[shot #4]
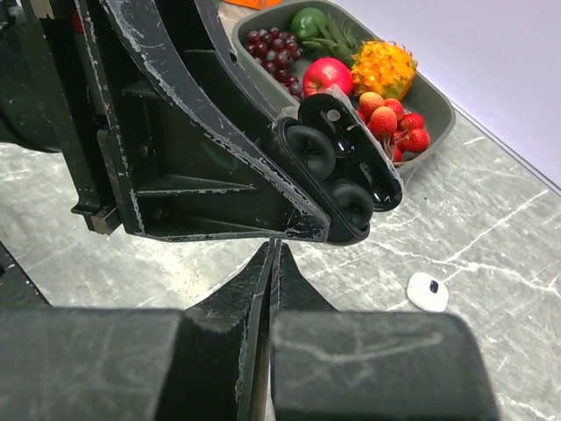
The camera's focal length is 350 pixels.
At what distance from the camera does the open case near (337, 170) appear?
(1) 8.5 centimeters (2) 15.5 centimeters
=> 2
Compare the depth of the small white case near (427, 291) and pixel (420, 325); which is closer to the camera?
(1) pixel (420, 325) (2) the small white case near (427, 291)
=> 1
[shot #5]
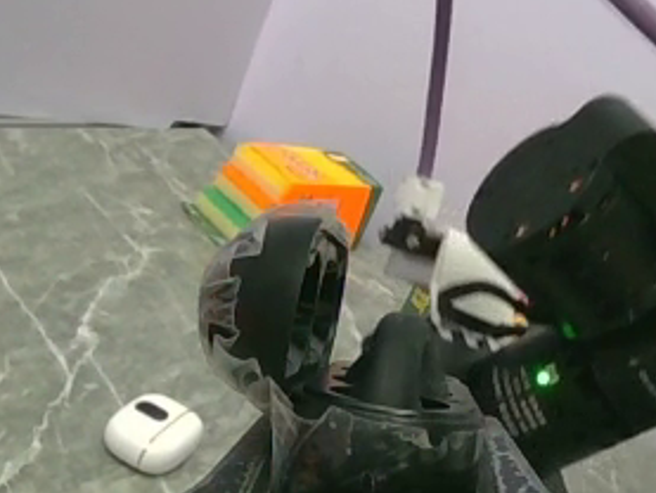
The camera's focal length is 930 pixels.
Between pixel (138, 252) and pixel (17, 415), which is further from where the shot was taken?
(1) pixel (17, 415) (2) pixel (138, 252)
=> 2
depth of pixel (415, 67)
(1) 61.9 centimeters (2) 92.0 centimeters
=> 2
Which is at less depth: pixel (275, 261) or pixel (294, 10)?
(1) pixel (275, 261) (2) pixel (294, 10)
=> 1
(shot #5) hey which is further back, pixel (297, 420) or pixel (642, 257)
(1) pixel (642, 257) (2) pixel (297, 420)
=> 1
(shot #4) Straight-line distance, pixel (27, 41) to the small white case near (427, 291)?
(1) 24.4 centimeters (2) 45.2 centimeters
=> 2
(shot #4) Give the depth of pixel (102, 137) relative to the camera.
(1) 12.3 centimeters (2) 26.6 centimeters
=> 1
